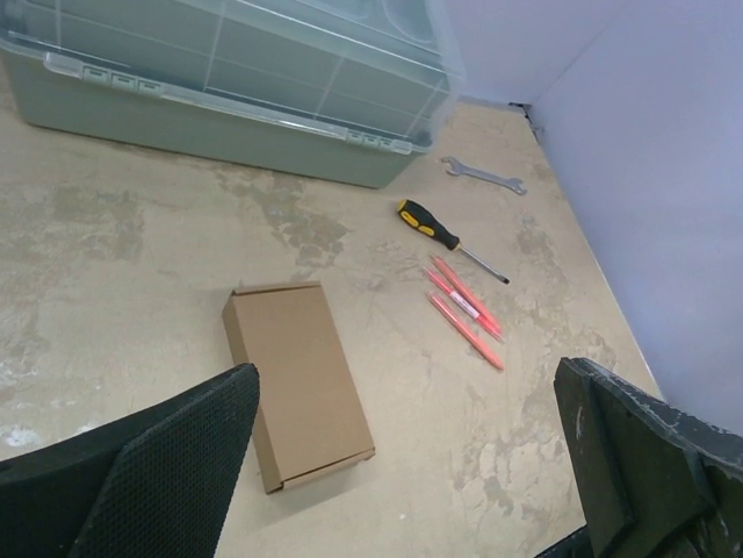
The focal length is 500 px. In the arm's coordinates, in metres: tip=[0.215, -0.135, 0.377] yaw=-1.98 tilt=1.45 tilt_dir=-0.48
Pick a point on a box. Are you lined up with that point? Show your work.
Box: at (312, 438)
Spot straight below the gripper: (204, 523)
Offset right in the image ≈ 0.066 m
Offset up in the image ≈ 0.067 m
Image right, in the arm's axes = (cos(yaw), sin(yaw)) = (cos(-1.98), sin(-1.98)) = (-0.398, -0.917)
Image up, in the arm's axes = (-sin(yaw), cos(yaw)) = (0.917, -0.398)
Move = offset right · image right + offset up · image up = 0.066 · (-0.398, -0.917) + 0.067 · (0.917, -0.398) = (0.035, -0.087) m
Target = tip + move = (0.215, -0.135) + (0.035, -0.087) = (0.250, -0.222) m
Distance to move = √(0.035² + (-0.087)²) = 0.094 m
Lined up (within 0.02 m)? 0.094 ≥ 0.02, so no
